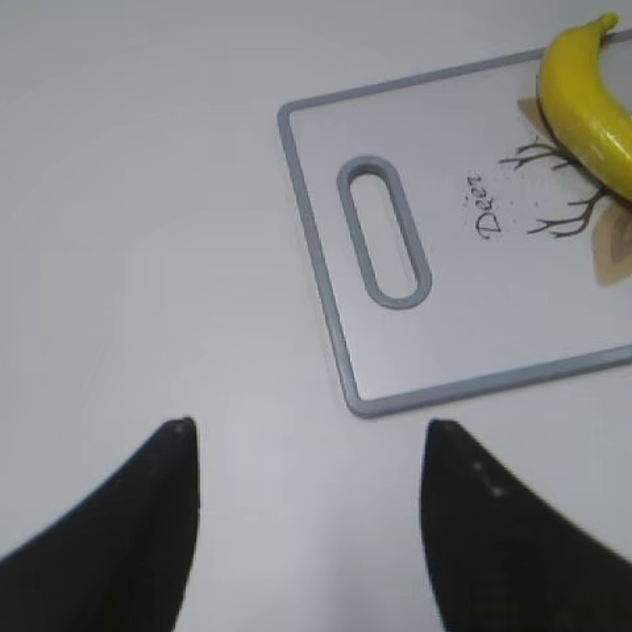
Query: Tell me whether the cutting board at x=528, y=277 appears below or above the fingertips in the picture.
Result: above
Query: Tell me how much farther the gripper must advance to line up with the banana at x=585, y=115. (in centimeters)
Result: 29.1
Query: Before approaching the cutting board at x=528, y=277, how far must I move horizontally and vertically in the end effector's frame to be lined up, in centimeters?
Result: 13.0 to the right, then 4.9 down
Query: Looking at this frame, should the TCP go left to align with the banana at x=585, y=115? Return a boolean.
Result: false
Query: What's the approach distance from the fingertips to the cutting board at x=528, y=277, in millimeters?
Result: 255
